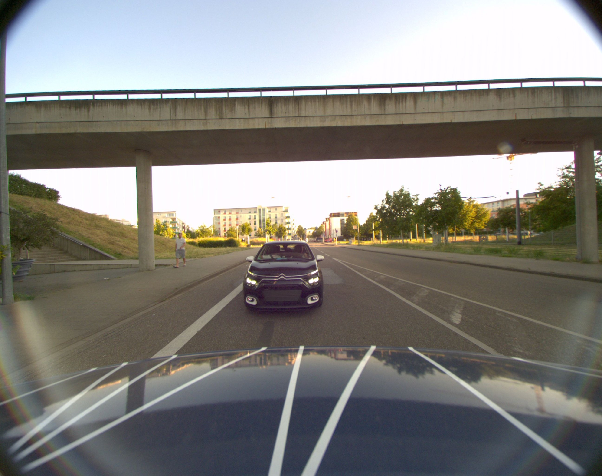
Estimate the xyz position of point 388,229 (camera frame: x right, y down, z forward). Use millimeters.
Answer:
(12145, -1591, 29650)

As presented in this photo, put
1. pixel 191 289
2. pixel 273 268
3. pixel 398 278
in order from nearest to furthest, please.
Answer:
pixel 273 268, pixel 191 289, pixel 398 278

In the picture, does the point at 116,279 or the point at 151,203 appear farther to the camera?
the point at 151,203

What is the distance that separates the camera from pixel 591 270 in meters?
8.52

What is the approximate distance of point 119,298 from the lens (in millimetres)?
5789

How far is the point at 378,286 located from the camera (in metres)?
6.91

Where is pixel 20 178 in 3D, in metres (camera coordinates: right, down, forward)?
(-23.46, -5.16, 17.58)

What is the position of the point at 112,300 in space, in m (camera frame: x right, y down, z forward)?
(-5.08, 1.60, 5.66)

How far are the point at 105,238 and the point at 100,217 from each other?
6.95m

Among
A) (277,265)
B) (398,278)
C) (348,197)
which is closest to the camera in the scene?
(277,265)

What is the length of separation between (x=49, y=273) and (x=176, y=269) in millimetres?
7316

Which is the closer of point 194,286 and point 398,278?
point 194,286

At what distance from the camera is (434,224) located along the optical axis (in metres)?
20.6

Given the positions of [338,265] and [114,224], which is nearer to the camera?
[338,265]

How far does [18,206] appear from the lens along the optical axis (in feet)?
51.5

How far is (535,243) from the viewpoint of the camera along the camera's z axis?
24726 millimetres

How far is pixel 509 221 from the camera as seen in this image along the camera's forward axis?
92.6ft

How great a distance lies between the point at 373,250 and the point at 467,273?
1502 centimetres

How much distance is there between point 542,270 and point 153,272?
56.4ft

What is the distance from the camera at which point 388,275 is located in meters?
8.91

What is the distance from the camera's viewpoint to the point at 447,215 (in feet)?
62.7

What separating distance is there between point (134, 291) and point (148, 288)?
340mm

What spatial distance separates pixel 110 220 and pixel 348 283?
28135 millimetres
